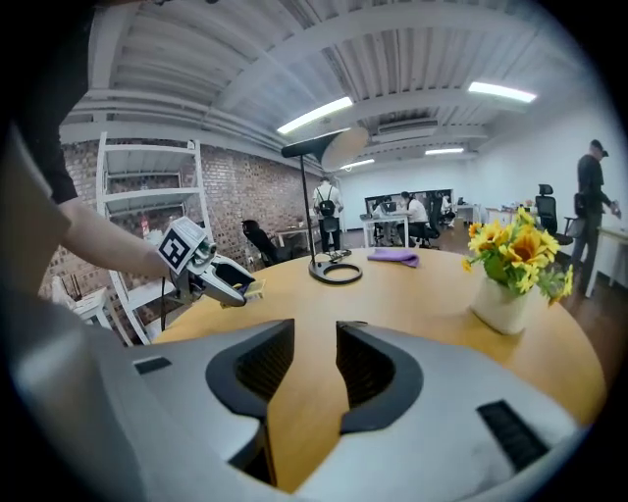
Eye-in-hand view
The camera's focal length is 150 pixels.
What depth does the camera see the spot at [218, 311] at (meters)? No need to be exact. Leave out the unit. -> 0.35
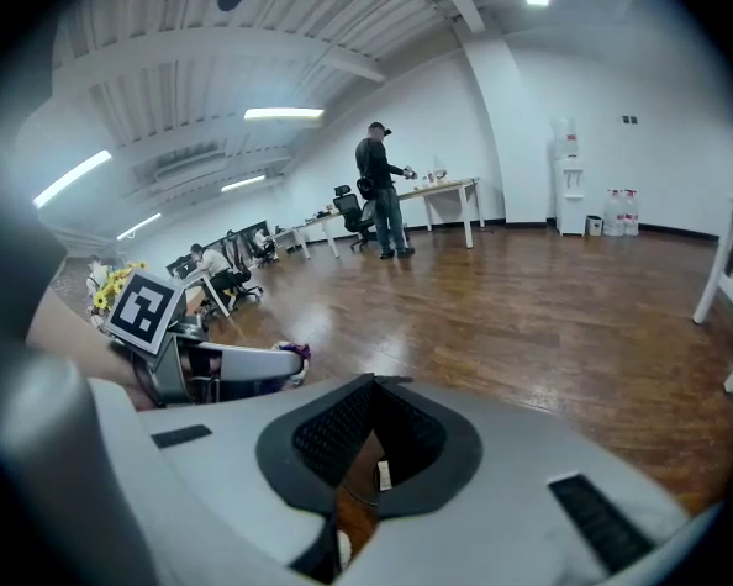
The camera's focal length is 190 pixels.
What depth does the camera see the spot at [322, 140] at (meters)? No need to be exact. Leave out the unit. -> 3.41
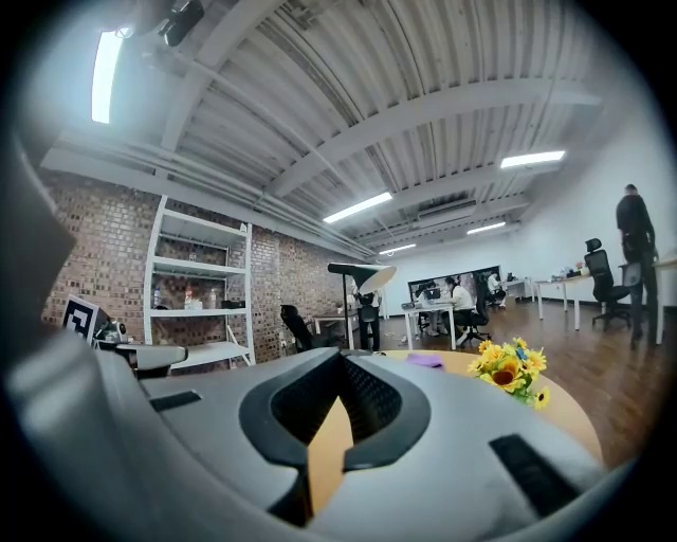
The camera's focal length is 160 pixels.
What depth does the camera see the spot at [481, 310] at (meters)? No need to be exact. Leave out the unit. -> 2.01
